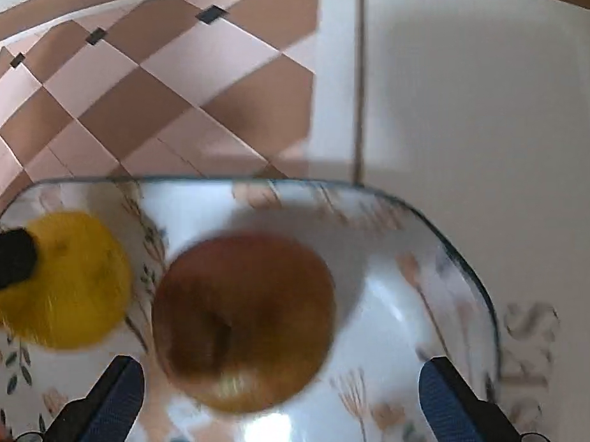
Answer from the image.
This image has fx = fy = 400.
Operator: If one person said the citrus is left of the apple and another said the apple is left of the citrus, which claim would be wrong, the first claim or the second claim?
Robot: The second claim
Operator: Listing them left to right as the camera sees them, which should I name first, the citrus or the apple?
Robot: The citrus
